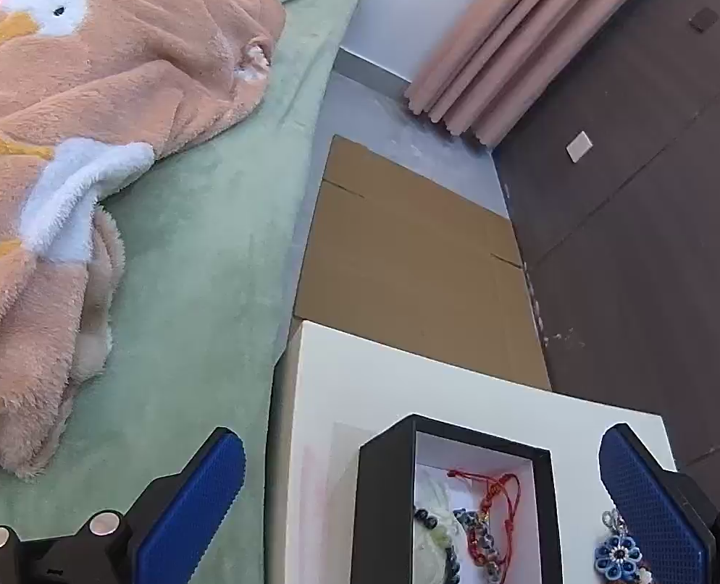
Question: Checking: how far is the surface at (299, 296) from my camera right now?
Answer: 90.4 cm

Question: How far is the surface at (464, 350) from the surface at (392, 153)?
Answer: 72.6 cm

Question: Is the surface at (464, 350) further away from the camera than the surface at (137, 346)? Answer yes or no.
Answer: yes

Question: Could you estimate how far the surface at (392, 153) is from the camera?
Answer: 141.5 cm

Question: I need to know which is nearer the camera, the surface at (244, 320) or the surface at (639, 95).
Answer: the surface at (244, 320)

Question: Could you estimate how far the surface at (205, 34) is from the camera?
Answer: 34.9 cm

